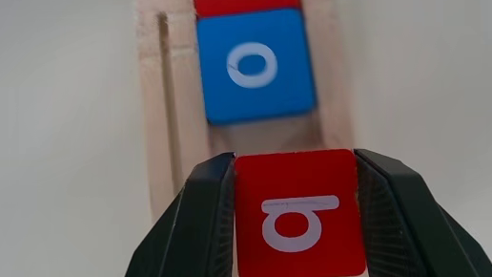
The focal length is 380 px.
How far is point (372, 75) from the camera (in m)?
0.124
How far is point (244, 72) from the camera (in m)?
0.109
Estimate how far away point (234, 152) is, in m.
0.108
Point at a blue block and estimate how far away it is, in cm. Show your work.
Pixel: (256, 75)
Opposite edges: (201, 73), (309, 58)
Size in pixels = sqrt((309 - 201)**2 + (73 - 58)**2) = 109 px
True size ~ 3.2 cm
Depth = focal length * true size / size in pixels = 380 * 3.2 / 109 = 11.2 cm
